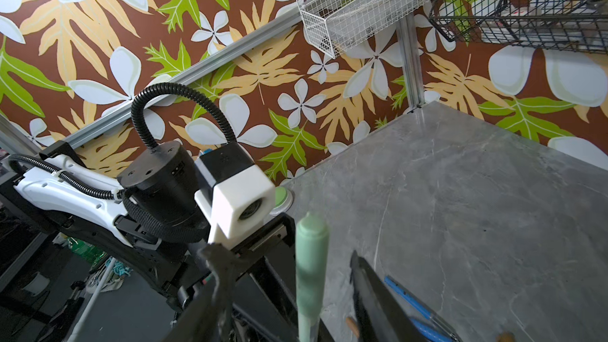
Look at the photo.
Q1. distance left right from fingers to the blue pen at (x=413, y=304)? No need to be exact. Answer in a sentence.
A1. Taken left-right from the claw, the blue pen at (x=413, y=304) is located 20 centimetres right.

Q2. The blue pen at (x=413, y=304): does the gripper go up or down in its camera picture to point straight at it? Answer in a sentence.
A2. For pointing at the blue pen at (x=413, y=304), the required shift in the wrist image is down.

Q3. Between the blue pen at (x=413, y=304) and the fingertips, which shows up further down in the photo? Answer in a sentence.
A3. The blue pen at (x=413, y=304) is further down in the photo.

